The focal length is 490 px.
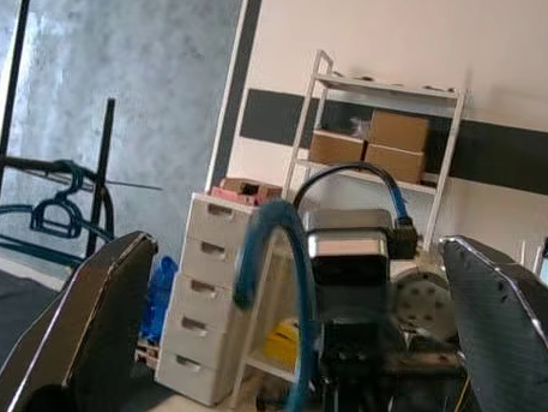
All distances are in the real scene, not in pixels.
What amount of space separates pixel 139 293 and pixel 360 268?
0.654ft

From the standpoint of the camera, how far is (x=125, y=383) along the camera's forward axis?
88 millimetres

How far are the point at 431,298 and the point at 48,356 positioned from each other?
31.9cm

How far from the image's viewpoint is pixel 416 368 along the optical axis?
28.0 cm

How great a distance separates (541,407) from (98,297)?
0.068 metres

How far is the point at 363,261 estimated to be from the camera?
10.86 inches

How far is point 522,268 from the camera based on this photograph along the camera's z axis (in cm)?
8.6

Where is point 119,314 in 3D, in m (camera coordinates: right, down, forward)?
(-0.026, 0.018, 0.083)

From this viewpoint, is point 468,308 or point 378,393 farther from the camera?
point 378,393

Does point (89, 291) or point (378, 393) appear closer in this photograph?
point (89, 291)

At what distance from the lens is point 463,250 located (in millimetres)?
101

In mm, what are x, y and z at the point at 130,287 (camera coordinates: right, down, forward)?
(-26, 15, 89)

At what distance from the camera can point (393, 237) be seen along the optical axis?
0.293 metres

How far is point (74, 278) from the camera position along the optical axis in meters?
0.082

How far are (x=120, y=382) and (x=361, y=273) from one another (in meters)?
0.213

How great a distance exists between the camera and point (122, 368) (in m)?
0.086
